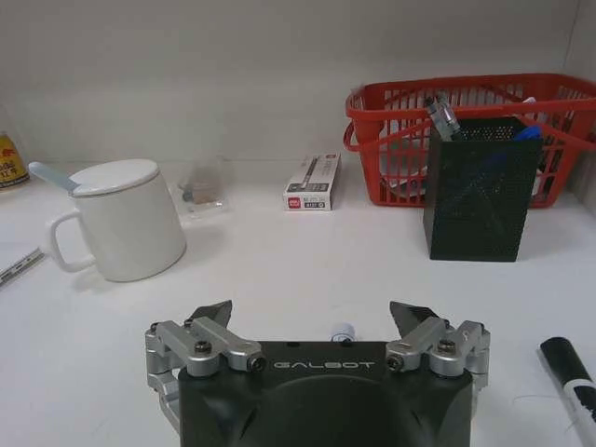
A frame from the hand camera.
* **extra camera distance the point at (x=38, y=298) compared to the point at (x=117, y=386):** 9.7 cm
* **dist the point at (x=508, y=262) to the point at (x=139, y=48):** 60.6 cm
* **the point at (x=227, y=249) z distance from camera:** 38.5 cm
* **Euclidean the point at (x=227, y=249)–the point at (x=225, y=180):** 20.1 cm
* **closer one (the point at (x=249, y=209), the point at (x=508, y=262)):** The point at (x=508, y=262)
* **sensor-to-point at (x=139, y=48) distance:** 58.7 cm
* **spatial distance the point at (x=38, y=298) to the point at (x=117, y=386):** 16.1 cm
